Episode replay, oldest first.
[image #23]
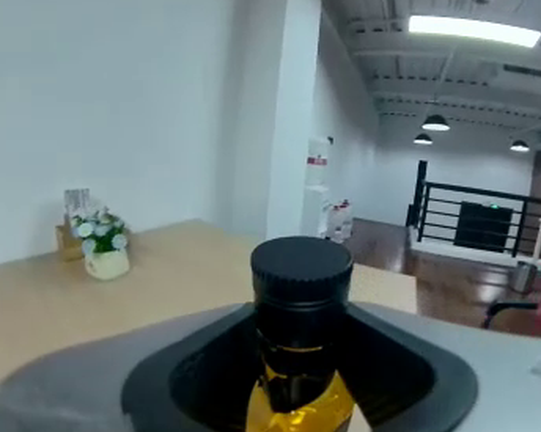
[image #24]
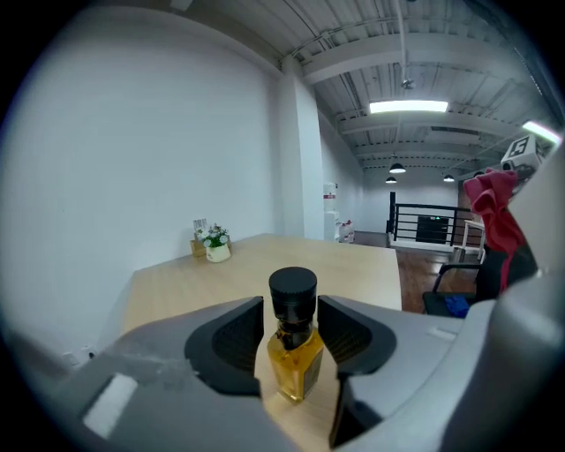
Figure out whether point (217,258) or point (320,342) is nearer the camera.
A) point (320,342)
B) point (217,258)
A) point (320,342)

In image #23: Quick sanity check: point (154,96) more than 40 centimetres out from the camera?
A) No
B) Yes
B) Yes

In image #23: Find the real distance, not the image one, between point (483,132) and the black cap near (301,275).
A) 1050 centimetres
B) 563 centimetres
B) 563 centimetres

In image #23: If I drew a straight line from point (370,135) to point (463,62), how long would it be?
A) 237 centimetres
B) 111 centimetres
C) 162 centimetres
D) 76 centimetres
A) 237 centimetres

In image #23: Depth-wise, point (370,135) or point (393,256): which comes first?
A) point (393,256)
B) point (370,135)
A) point (393,256)

